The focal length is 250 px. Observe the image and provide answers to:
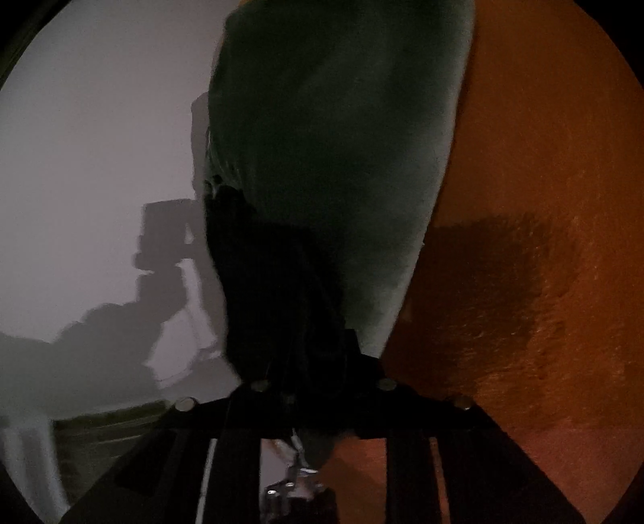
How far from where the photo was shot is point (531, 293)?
0.092 m

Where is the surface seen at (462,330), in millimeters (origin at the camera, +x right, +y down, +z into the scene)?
(87, 36, 132)

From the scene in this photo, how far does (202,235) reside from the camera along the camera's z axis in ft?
2.191

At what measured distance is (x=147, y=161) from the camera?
0.456 metres

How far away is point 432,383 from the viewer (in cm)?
15.7

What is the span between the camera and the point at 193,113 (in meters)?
0.454

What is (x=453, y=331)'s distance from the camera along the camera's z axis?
138mm

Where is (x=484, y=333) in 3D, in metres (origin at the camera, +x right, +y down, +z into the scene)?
(0.096, 0.037, 0.120)

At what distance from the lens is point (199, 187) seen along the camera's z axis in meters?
0.581

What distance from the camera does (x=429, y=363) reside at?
157 mm

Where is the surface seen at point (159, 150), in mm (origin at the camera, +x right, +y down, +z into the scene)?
(-393, -297, 460)

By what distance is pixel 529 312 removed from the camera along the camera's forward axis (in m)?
0.094
